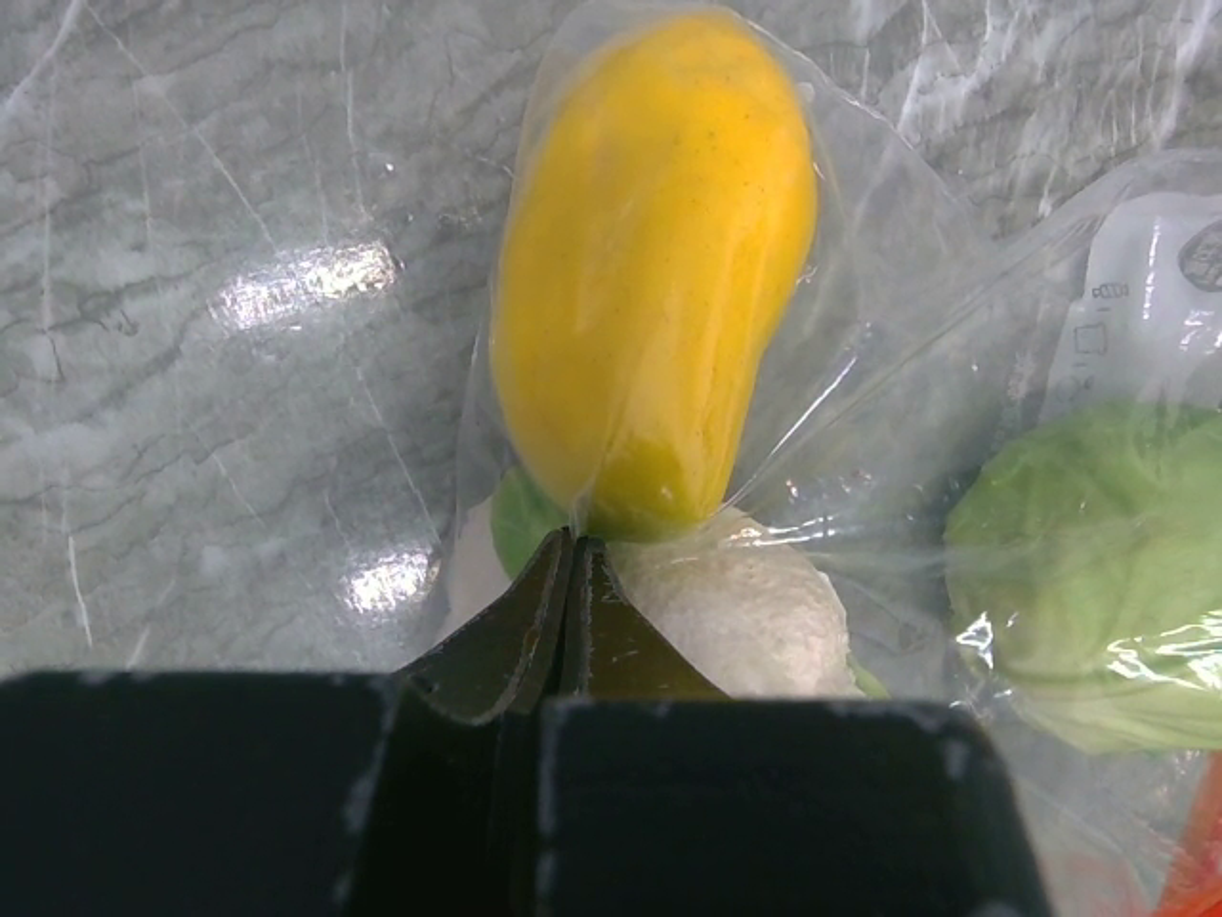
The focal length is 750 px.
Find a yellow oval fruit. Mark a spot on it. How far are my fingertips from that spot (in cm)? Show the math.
Where the fingertips would meet: pixel (578, 552), depth ≈ 14.9 cm
Yellow oval fruit: pixel (659, 234), depth ≈ 14.1 cm
Ahead = object depth - fingertip depth = 14.1 - 14.9 = -0.8 cm
Right of the fingertips ≈ 1.6 cm
Down from the fingertips ≈ -6.1 cm
Straight-line distance = √(ahead² + right² + down²) = √((-0.8)² + 1.6² + (-6.1)²) = 6.4 cm
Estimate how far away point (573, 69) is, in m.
0.185
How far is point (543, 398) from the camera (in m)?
0.148
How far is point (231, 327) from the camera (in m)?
0.190
